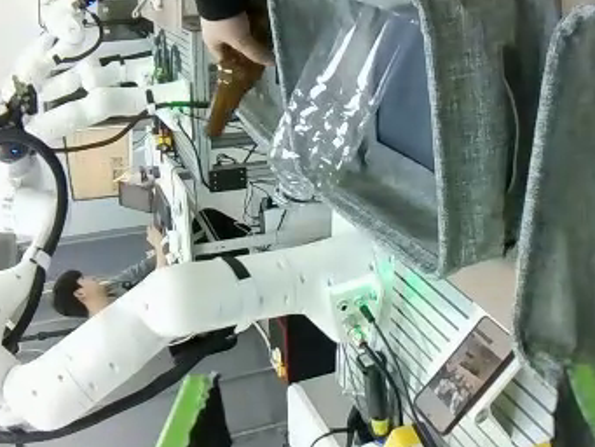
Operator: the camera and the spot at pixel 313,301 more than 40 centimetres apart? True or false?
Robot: true
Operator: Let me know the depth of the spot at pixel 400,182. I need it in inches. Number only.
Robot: 25
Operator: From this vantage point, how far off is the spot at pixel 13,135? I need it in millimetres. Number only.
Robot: 1083
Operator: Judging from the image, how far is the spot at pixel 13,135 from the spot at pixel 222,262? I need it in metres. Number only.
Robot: 0.47
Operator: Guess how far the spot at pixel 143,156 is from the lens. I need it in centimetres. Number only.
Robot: 313
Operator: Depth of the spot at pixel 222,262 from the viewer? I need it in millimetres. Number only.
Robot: 1002
